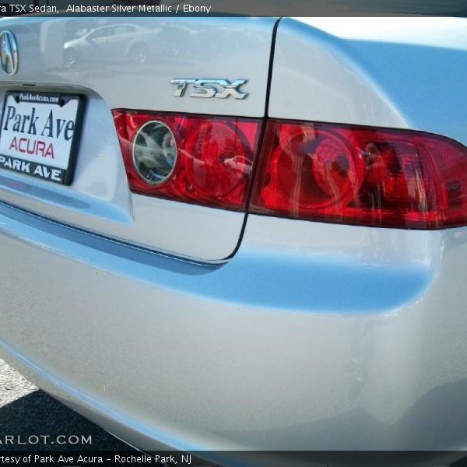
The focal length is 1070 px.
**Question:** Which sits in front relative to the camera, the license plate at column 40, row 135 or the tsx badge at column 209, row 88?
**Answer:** tsx badge

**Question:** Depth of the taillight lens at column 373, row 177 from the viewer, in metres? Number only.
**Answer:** 1.517

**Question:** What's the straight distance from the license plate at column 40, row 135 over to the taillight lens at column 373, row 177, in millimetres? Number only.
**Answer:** 675

